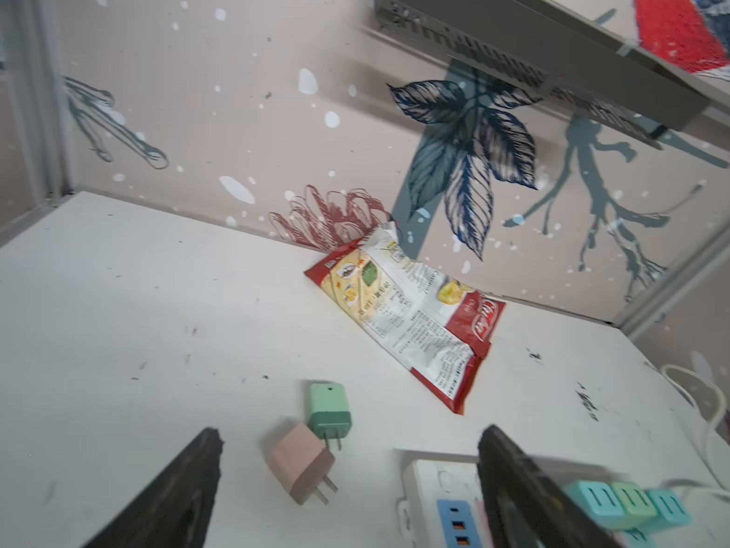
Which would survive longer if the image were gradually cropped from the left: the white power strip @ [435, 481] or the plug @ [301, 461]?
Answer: the white power strip
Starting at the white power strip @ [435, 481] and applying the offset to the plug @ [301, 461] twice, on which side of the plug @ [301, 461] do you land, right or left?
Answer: left
